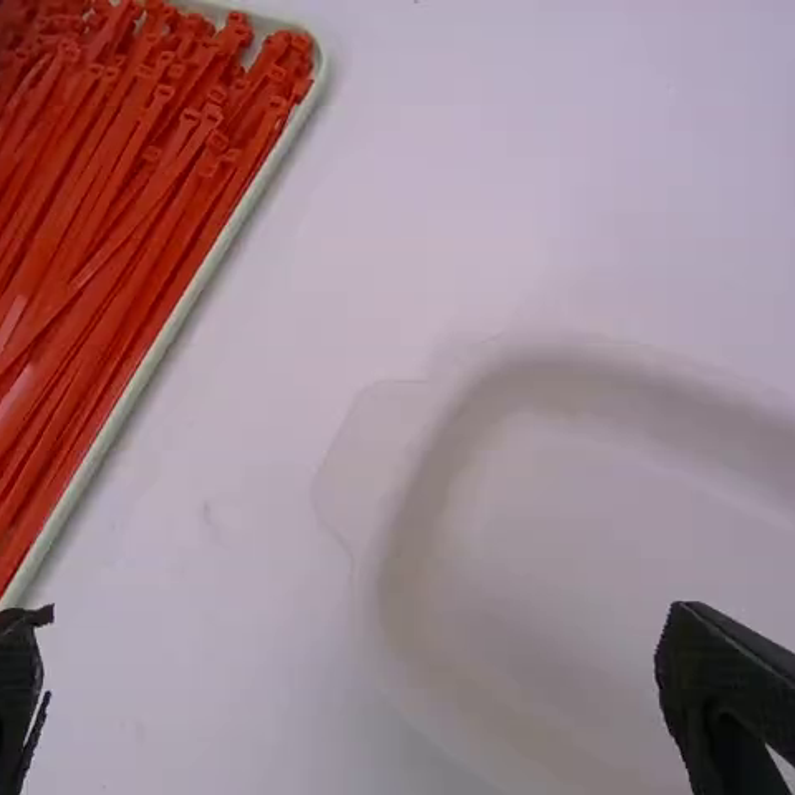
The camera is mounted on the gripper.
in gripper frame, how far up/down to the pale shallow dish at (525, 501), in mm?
68 mm down
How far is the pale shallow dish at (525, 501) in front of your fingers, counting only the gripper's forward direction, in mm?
137 mm
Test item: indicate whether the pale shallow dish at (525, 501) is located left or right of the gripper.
right
